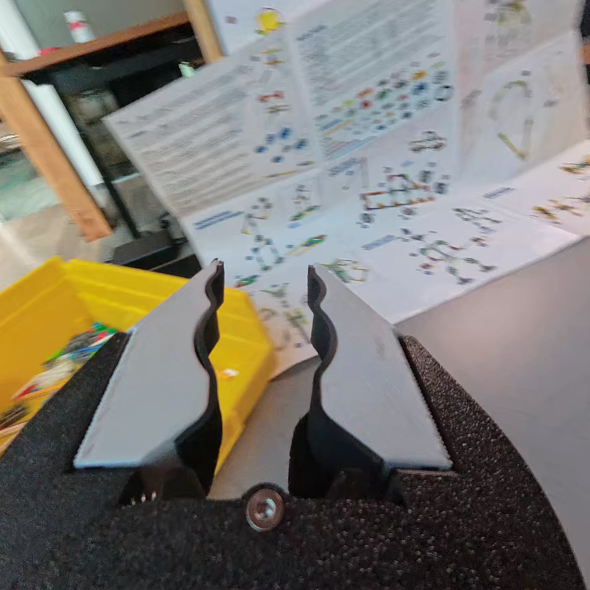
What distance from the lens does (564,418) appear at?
0.24m

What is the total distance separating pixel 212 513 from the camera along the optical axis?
0.164 feet

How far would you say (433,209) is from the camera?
1.537ft

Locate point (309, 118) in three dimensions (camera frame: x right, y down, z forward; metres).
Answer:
(0.014, -0.195, 0.368)

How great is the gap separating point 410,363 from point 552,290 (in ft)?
1.05

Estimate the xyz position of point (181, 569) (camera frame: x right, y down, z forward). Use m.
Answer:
(-0.016, 0.038, 0.044)

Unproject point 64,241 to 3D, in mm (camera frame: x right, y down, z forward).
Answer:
(-1820, -424, 2455)

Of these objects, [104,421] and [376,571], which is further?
[104,421]

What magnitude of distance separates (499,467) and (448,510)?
0.01 m

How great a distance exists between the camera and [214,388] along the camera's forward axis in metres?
0.07

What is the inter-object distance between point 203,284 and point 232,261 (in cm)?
34.5

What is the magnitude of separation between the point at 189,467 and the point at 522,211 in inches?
19.30

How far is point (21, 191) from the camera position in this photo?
12.547 ft

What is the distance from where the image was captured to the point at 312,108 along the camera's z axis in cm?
36.3

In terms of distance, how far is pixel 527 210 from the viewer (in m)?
0.43

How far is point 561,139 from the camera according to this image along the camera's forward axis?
0.49 m

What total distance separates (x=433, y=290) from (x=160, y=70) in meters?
2.12

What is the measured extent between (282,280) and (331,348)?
32.0 centimetres

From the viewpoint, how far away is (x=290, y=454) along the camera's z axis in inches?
9.88
